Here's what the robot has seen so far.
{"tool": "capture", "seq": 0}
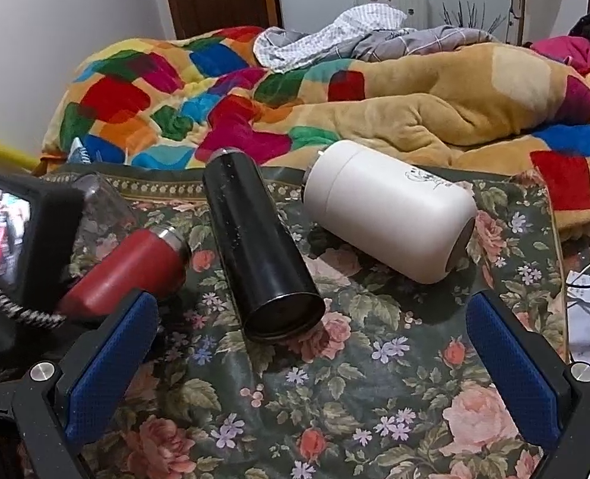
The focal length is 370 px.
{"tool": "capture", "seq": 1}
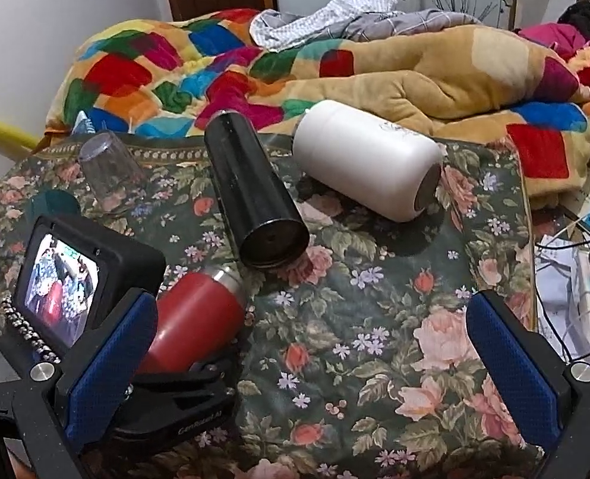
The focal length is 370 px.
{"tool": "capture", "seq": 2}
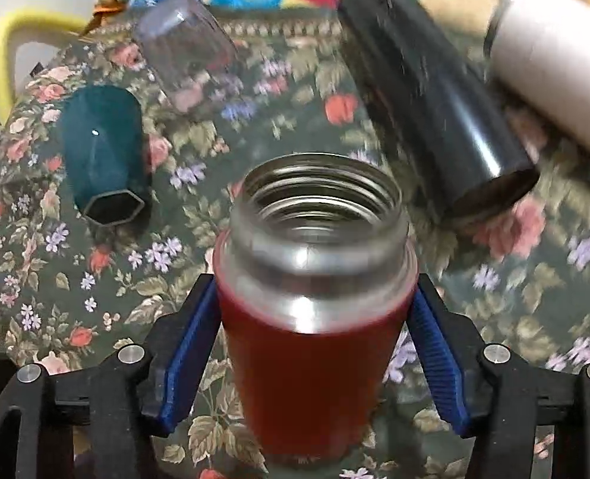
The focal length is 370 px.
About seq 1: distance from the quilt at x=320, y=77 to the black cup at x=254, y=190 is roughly 55.8 centimeters
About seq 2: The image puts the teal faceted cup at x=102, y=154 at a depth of 21.6 centimeters.
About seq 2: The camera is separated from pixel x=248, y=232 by 9.4 centimeters.
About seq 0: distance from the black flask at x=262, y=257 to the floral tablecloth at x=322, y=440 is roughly 14.0 centimeters
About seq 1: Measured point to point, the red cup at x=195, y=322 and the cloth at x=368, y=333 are 13.1 centimeters apart.
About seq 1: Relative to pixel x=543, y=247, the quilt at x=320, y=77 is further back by 28.3 centimeters.
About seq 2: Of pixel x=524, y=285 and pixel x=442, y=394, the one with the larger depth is pixel x=524, y=285.
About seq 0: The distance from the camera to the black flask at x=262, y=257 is 26.8 centimeters.
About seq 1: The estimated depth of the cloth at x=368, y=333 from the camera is 28.0 centimeters.
